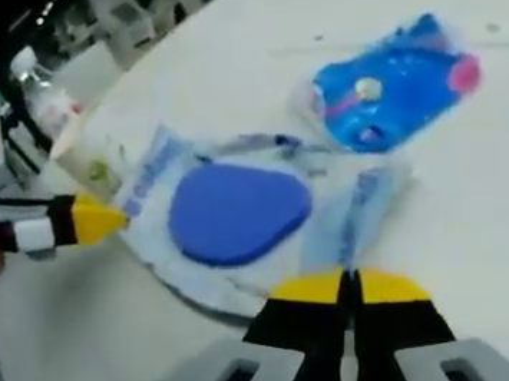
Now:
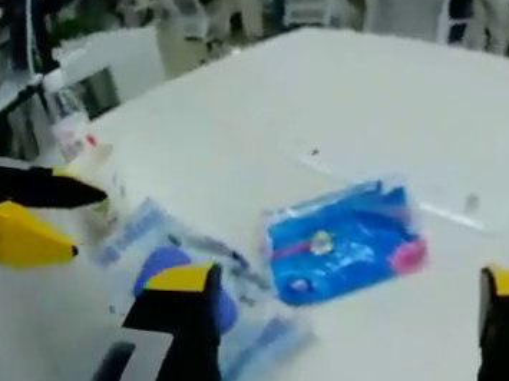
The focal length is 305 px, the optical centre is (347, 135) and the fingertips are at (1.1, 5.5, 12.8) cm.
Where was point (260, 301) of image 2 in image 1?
[332, 165]
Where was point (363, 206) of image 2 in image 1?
[398, 43]
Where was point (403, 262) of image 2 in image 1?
[462, 82]
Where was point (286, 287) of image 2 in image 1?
[354, 140]
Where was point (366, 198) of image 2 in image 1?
[395, 39]
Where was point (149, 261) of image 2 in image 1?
[180, 190]
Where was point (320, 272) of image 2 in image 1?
[384, 113]
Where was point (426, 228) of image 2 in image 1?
[467, 48]
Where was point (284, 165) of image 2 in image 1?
[289, 58]
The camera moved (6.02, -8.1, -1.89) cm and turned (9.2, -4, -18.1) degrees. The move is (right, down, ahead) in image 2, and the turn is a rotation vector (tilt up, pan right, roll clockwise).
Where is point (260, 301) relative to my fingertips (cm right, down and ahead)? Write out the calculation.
In image 1: (332, 165)
Lens distortion: too large to triangulate
Depth by eye ≈ 20.1 cm
Right of the camera ≈ -6.6 cm
Down from the camera ≈ 12.7 cm
From the fingertips = (right, down, depth) - fingertips = (-6.6, 12.7, 20.1) - (1.1, 5.5, 12.8) = (-7.7, 7.2, 7.3) cm
Between the fingers? no
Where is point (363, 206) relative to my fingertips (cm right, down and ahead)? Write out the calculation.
In image 1: (398, 43)
Lens distortion: small
Without the rotation = (398, 43) rotated by (-9.2, 4, 18.1) degrees = (436, 116)
Shift in y = 116 - 206 = -90 px
Pixels from centre = 116 - 135 = -19 px
Depth = (focal length * move down - pixels from centre * move ahead) / shift = (305 * (-8.1) - (-19) * (-1.89)) / (-90) = (-2470.5 - 35.91) / (-90) = -2506.41 / (-90) = 27.8 cm
Right of the camera ≈ 1.5 cm
Down from the camera ≈ 6.7 cm
From the fingertips = (right, down, depth) - fingertips = (1.5, 6.7, 27.8) - (1.1, 5.5, 12.8) = (0.4, 1.2, 15.0) cm
Between the fingers? no
